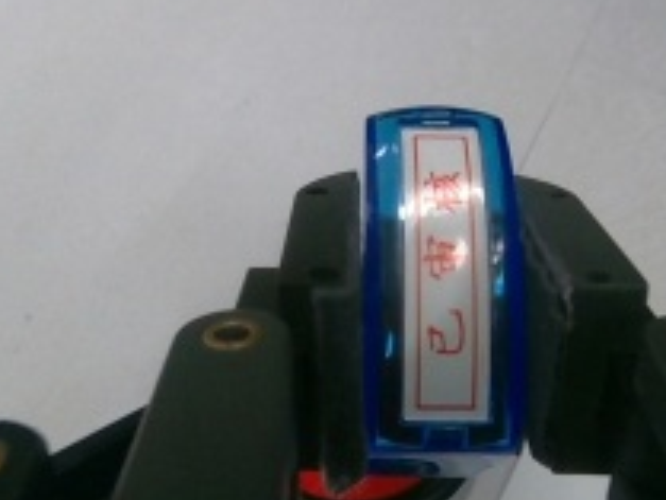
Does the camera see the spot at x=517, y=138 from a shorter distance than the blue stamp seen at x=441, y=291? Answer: no
